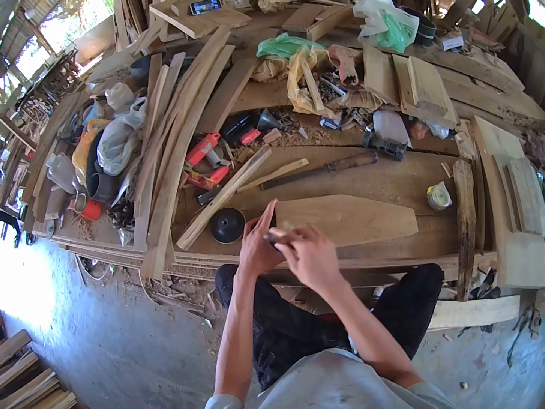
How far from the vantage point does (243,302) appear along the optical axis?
43.5 centimetres

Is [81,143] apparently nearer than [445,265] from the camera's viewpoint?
Yes

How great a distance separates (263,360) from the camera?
0.476 meters

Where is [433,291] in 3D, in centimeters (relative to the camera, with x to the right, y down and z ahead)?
(44.9, 23.8, 49.6)

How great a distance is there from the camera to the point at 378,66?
1.859 feet

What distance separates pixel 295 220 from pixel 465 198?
17.95 inches

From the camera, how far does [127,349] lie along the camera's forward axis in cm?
104.9

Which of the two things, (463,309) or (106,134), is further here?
(463,309)

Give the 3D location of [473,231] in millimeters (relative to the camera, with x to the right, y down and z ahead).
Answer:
(502, 61, 413)

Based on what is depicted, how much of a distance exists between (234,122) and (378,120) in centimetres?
41.8

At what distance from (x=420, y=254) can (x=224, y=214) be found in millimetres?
493

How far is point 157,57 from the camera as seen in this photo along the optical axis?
2.228 ft

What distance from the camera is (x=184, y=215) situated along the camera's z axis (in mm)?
591

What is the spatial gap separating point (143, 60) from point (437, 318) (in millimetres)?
2002

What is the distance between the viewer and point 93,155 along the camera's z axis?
60.5 centimetres

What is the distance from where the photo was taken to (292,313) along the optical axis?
536 millimetres

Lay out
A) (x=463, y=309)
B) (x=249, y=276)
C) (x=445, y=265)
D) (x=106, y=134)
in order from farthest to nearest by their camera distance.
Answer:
(x=463, y=309) → (x=445, y=265) → (x=106, y=134) → (x=249, y=276)

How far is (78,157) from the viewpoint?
584 mm

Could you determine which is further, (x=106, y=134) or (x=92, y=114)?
(x=92, y=114)

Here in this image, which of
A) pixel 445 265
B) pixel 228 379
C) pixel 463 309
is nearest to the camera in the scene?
pixel 228 379

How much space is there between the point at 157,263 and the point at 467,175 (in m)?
0.855

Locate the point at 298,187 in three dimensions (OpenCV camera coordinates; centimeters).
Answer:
(6.4, -4.3, 57.3)

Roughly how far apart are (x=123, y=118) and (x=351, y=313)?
817mm
